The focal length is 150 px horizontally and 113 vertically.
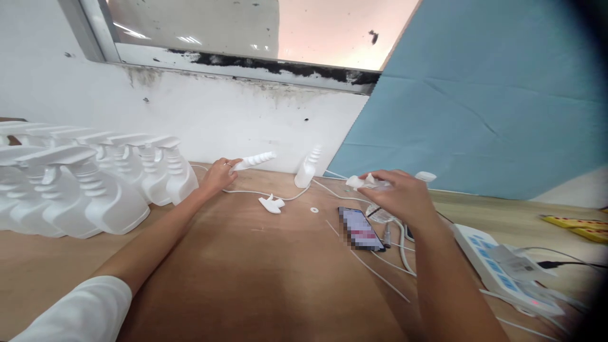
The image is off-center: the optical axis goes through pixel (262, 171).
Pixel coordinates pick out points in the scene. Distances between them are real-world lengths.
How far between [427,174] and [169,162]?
23.82 inches

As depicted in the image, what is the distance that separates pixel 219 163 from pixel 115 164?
9.39 inches

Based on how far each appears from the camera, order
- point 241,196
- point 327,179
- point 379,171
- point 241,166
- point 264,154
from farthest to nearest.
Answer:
1. point 327,179
2. point 241,196
3. point 241,166
4. point 264,154
5. point 379,171

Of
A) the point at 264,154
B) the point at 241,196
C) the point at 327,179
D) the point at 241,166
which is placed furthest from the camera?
the point at 327,179

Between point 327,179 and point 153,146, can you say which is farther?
point 327,179

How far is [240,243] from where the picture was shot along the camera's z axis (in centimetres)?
35.3

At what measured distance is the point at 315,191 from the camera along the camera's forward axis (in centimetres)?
57.0

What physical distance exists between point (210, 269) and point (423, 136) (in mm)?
793

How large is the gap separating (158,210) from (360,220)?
58.4cm

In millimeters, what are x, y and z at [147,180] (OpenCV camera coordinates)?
(-290, 30, 379)

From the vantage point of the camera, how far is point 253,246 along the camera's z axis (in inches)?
13.63

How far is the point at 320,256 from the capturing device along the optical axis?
0.34 metres

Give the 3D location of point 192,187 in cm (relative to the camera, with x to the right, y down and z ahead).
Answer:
(-19.9, 5.8, 42.8)

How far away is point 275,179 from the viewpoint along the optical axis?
0.62 m

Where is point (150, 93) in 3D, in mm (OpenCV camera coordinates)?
(-380, -350, 511)

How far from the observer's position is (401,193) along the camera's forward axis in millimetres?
230

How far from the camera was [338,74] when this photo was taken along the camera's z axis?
18.31 inches

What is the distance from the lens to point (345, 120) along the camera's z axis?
1.715 feet

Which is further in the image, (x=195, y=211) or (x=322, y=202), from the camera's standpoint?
(x=322, y=202)

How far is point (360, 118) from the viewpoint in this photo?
1.678 feet

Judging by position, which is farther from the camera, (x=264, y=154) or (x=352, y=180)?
(x=264, y=154)

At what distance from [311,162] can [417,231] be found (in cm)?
34.7

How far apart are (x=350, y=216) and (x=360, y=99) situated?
0.48 m
